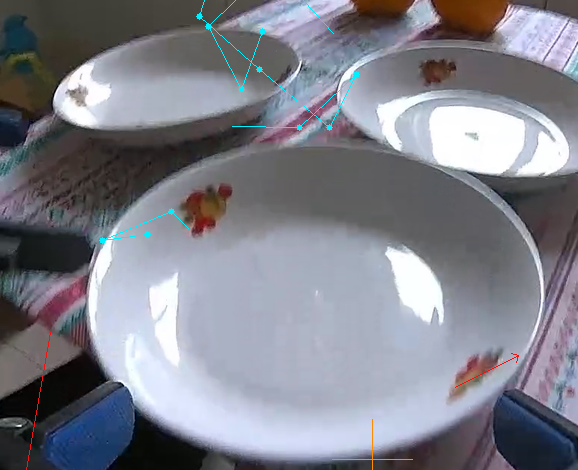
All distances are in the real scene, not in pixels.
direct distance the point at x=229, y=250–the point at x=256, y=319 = 1.8 inches
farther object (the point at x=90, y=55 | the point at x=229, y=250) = the point at x=90, y=55
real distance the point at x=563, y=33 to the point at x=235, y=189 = 17.4 inches
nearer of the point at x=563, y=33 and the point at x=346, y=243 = the point at x=346, y=243
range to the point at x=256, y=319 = 9.3 inches
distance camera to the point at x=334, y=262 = 10.3 inches
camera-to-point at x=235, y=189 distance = 11.0 inches
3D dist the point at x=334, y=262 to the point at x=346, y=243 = 0.6 inches
